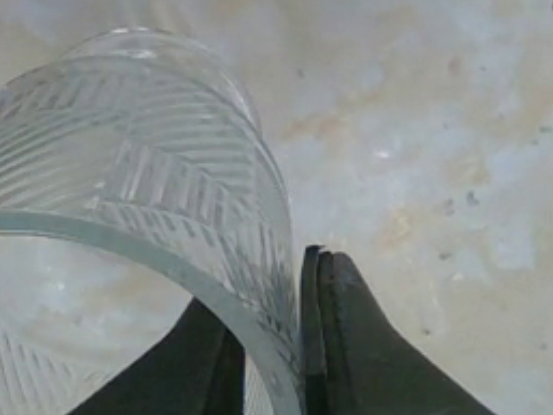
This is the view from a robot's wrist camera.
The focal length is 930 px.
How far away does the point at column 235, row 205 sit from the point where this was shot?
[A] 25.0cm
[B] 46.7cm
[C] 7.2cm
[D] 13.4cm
[D] 13.4cm
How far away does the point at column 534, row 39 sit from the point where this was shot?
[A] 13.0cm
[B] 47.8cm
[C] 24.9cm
[C] 24.9cm
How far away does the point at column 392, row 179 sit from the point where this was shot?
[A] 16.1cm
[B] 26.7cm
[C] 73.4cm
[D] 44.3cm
[B] 26.7cm
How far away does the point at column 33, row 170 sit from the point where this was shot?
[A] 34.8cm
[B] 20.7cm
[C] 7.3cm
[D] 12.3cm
[D] 12.3cm
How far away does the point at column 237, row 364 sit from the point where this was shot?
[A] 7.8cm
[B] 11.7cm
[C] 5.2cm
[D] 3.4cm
[B] 11.7cm
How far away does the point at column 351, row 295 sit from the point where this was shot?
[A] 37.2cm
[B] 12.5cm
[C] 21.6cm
[B] 12.5cm
